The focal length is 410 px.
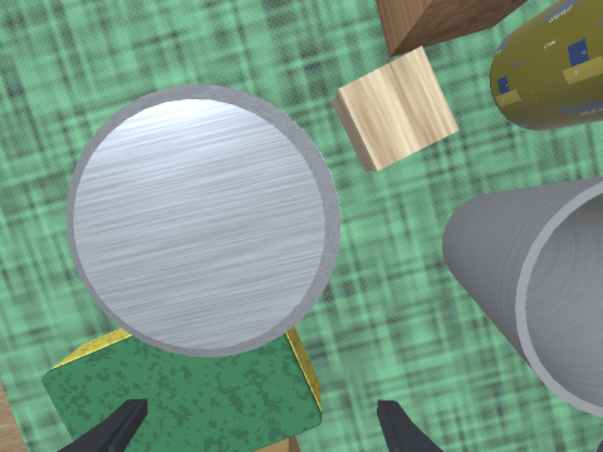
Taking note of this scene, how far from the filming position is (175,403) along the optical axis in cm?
19.2

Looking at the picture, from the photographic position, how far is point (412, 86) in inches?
6.76

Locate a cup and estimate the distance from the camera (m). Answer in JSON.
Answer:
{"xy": [593, 285], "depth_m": 0.178}

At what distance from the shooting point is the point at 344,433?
23.3 cm

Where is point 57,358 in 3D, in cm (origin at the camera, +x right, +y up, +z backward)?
(-13.5, -7.3, -22.8)

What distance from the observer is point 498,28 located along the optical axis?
8.05 inches

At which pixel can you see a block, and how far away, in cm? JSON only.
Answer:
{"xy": [395, 111], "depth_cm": 17.3}

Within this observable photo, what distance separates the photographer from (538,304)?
0.19 meters

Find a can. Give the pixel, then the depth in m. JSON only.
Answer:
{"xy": [202, 220], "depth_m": 0.095}

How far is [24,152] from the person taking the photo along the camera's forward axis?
21.4cm

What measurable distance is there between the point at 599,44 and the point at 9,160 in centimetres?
26.0

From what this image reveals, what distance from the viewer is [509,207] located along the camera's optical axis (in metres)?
0.15

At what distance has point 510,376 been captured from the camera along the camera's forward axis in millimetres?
228

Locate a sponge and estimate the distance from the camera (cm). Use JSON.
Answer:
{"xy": [190, 393], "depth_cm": 19.1}

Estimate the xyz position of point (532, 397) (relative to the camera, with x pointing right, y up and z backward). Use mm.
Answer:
(128, -95, -230)

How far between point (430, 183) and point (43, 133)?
0.20m
